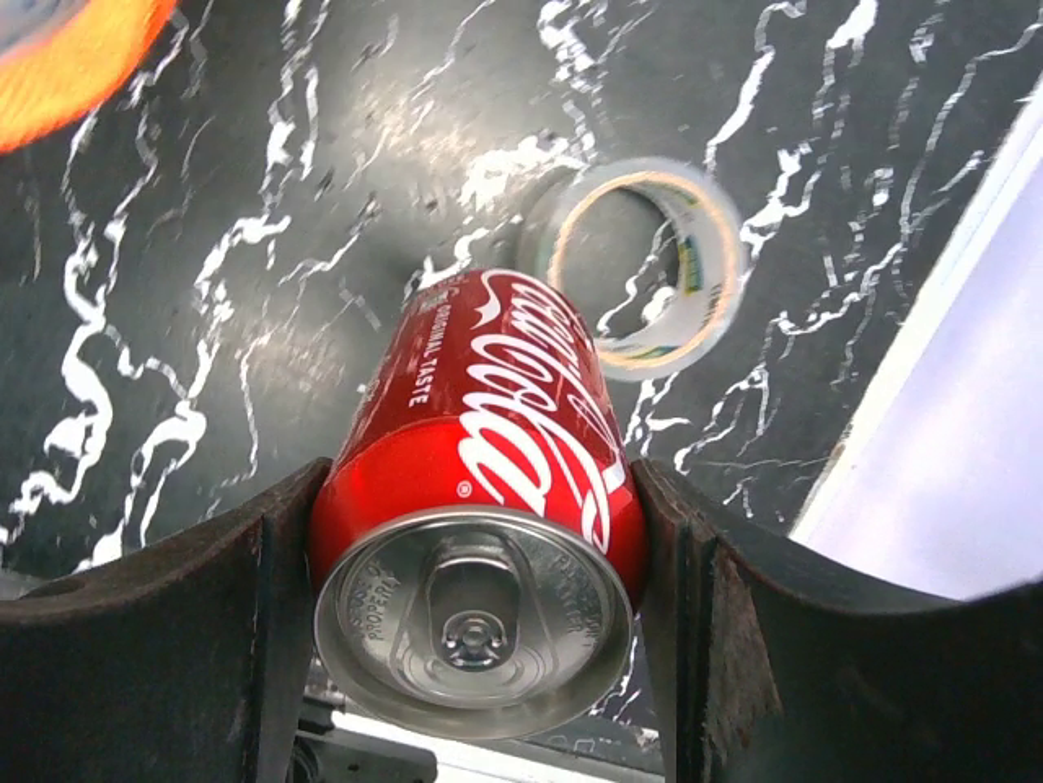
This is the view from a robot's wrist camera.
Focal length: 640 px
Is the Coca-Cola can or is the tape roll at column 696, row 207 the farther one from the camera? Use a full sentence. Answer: Between the Coca-Cola can and the tape roll at column 696, row 207, the object deeper in the scene is the tape roll.
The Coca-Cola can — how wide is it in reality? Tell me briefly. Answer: The estimated width of the Coca-Cola can is 5.7 centimetres.
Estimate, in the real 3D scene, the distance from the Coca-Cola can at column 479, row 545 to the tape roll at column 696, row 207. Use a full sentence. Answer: The Euclidean distance from the Coca-Cola can at column 479, row 545 to the tape roll at column 696, row 207 measures 22.2 centimetres.
